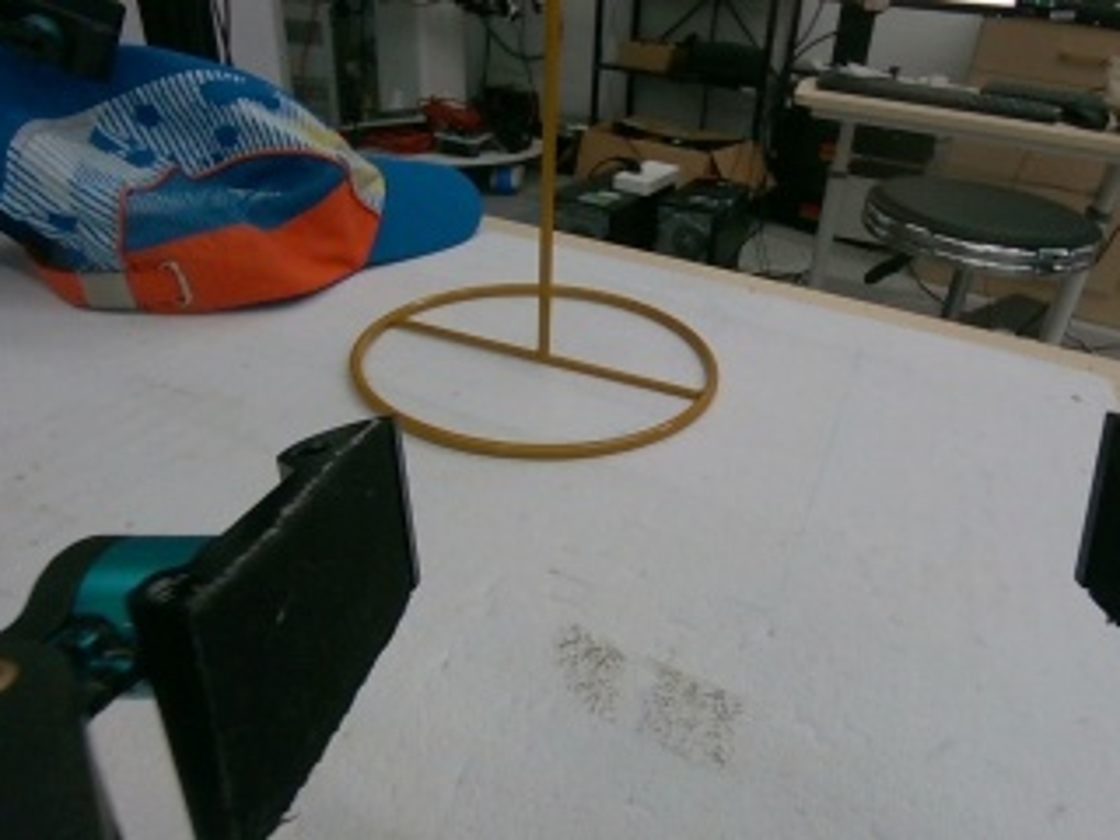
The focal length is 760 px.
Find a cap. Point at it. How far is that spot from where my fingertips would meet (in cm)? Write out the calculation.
Where the fingertips would meet: pixel (724, 463), depth ≈ 11.2 cm
Cap: pixel (183, 197), depth ≈ 34.3 cm
Forward = object depth − fingertip depth = 34.3 − 11.2 = 23.1 cm
Right of the fingertips ≈ -22.7 cm
Down from the fingertips ≈ -10.7 cm
Straight-line distance = √(forward² + right² + down²) = √(23.1² + (-22.7)² + (-10.7)²) = 34.1 cm
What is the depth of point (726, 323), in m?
0.399
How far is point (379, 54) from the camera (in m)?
2.800
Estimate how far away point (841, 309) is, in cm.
44.4
